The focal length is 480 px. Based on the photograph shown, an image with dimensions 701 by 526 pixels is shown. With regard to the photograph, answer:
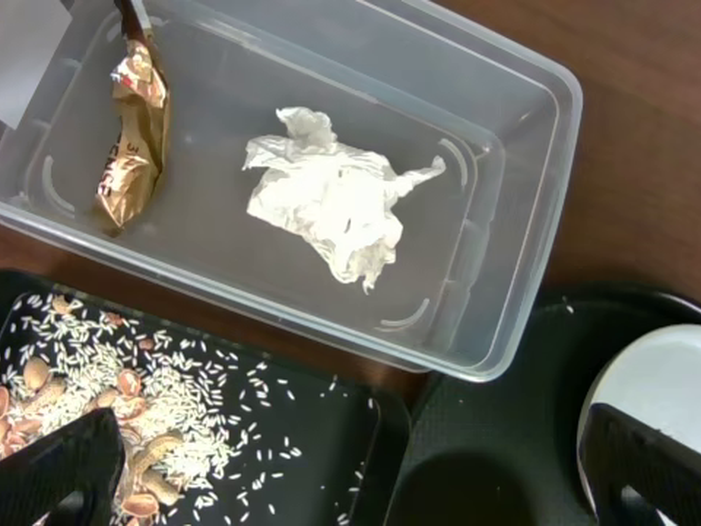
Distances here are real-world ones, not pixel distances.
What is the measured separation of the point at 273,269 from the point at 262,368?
0.068 meters

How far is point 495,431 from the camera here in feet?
1.129

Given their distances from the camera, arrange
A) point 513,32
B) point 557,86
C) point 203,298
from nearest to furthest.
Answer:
1. point 557,86
2. point 203,298
3. point 513,32

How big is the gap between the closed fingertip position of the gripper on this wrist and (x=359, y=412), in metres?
0.245

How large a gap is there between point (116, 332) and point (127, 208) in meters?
0.082

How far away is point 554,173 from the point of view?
10.54 inches

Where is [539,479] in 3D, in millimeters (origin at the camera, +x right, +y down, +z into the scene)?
(139, 160, 345)

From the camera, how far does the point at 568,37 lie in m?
0.403

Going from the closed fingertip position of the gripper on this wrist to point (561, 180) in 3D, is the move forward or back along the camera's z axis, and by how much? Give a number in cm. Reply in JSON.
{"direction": "forward", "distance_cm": 16.7}

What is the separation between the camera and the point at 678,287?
1.274 feet

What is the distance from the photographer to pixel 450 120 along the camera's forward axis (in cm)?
35.8

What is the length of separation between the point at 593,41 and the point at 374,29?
23.4 centimetres

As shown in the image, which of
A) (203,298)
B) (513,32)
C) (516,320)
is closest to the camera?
(516,320)

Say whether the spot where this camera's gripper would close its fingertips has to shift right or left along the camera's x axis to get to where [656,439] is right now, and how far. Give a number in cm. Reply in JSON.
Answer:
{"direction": "right", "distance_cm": 4.9}

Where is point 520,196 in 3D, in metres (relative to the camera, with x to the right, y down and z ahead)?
(0.108, -0.042, 0.300)

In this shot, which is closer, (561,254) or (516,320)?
(516,320)

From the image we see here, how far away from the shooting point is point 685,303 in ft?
1.181

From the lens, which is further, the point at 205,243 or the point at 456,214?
the point at 456,214

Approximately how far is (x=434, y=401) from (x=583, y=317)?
0.137 metres

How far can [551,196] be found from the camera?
265 millimetres

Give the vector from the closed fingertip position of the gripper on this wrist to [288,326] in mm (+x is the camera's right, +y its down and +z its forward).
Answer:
(-43, 10, 232)

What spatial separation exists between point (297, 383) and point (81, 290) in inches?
6.12

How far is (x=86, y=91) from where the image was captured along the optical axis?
12.84 inches

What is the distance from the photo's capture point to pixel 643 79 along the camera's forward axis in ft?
1.347

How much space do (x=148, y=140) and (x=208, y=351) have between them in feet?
0.463

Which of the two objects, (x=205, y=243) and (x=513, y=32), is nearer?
(x=205, y=243)

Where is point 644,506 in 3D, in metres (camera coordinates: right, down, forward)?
(0.051, 0.043, 0.081)
